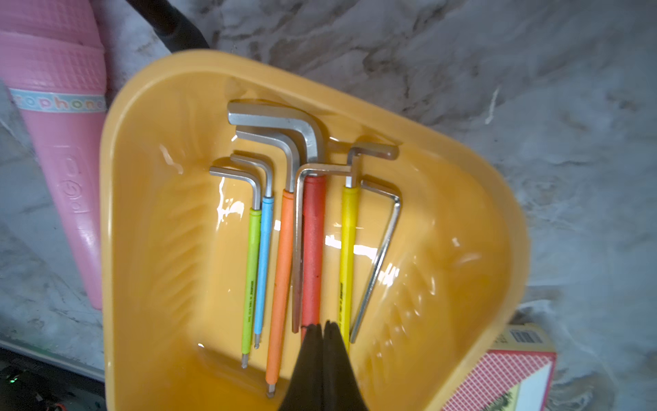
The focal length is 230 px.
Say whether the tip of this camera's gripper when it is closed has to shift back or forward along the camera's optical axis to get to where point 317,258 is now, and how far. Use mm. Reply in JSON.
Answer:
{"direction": "forward", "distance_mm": 50}

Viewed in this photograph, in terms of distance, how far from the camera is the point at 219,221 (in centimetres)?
16.0

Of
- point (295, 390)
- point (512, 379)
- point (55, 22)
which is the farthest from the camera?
point (512, 379)

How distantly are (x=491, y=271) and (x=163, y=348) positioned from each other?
0.20m

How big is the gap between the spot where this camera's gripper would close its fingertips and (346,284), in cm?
5.9

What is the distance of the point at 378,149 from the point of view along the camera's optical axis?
12.1cm

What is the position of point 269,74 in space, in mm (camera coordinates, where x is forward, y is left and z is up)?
(70, 16, 37)

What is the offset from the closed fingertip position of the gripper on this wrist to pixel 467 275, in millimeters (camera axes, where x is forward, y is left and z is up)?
(6, -63, 21)

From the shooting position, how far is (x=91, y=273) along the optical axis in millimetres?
155

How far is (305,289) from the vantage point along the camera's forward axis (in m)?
0.15

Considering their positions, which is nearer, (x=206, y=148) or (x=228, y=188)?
(x=206, y=148)

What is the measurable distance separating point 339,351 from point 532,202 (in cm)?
13.5

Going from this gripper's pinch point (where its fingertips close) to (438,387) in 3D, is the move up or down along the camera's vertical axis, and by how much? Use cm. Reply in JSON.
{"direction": "down", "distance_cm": 2.3}

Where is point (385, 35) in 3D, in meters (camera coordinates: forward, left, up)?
(0.117, -0.031, 0.080)

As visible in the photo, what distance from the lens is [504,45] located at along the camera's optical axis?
0.11 meters

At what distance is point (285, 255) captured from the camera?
15.1cm

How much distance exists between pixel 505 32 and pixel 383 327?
0.560ft

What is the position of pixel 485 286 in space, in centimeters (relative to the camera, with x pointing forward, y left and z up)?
(9.0, -6.3, -3.0)

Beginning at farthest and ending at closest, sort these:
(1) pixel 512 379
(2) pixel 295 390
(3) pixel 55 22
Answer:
(1) pixel 512 379 → (3) pixel 55 22 → (2) pixel 295 390

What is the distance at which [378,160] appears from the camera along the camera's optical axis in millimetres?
132

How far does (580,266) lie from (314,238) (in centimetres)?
16.2

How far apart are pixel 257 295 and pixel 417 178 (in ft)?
0.44

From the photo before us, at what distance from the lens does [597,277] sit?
13.9 centimetres

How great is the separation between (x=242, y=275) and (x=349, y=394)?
13.0 cm

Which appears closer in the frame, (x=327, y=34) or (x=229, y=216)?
(x=327, y=34)

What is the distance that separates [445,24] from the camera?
11.2 cm
